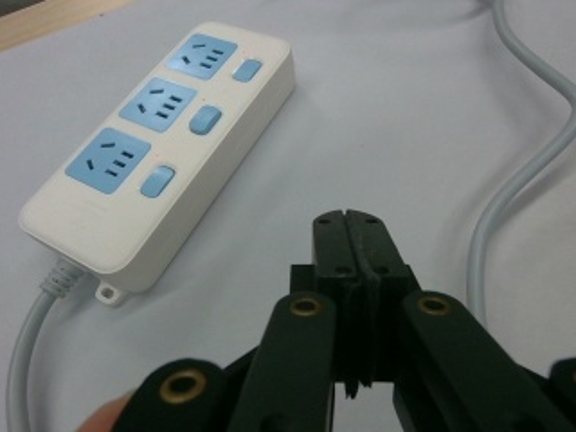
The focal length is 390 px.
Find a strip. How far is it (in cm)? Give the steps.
Pixel: (161, 139)
Edges: (63, 165), (173, 258)
Span in pixels = √((173 - 63)² + (258 - 165)²) = 144 px
Real span ≈ 7.5 cm
Distance = focal length × real span / span in pixels = 390 × 7.5 / 144 = 20.3 cm
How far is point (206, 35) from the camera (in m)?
0.24
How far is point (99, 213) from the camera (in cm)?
18.4
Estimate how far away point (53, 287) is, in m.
0.18
